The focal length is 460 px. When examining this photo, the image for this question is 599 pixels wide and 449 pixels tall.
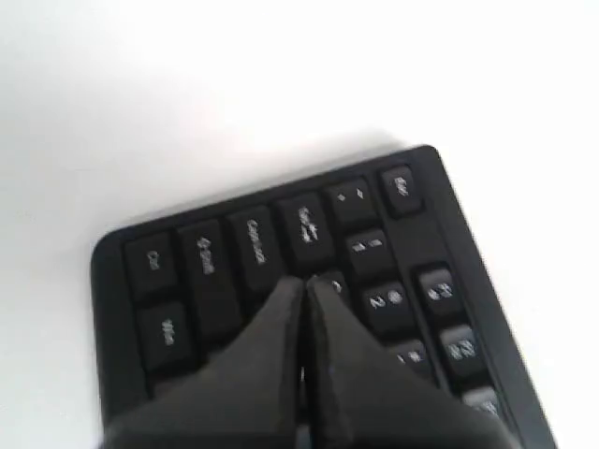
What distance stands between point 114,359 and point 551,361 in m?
0.159

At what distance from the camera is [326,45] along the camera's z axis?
211mm

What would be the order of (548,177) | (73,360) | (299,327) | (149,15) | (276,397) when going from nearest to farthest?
(276,397) → (299,327) → (73,360) → (548,177) → (149,15)

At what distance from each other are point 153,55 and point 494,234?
0.167 m

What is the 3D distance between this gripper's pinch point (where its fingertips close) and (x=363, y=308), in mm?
46

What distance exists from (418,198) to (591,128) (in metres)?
0.091

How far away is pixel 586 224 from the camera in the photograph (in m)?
0.189

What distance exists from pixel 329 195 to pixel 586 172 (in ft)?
0.364

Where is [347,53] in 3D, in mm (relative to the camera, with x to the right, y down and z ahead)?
(22, -69, 210)

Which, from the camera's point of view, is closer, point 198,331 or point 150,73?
point 198,331

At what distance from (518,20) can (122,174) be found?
0.190 metres

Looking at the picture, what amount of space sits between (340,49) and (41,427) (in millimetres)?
192

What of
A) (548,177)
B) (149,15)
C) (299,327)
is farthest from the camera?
(149,15)

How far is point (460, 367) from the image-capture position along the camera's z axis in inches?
6.06

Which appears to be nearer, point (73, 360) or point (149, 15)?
point (73, 360)

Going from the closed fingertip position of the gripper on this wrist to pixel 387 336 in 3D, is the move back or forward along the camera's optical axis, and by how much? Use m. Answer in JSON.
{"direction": "forward", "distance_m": 0.038}

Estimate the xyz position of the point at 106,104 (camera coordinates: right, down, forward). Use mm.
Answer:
(-84, -44, 203)

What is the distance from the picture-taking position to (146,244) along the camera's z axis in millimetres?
171

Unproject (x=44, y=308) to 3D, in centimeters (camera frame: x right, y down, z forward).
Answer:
(-9.7, 3.9, 17.8)

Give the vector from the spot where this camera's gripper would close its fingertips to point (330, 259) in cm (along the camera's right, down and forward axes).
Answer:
(1.0, -1.4, 4.6)

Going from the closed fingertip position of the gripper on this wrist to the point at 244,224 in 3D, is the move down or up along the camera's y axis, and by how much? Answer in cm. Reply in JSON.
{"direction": "up", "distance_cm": 2.7}

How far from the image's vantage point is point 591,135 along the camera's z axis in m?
0.199

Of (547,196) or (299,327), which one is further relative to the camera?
(547,196)

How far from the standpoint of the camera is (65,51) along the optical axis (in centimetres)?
20.9

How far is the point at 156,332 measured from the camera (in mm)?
161

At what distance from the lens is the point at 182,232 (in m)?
0.171

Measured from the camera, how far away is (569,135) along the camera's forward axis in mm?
199
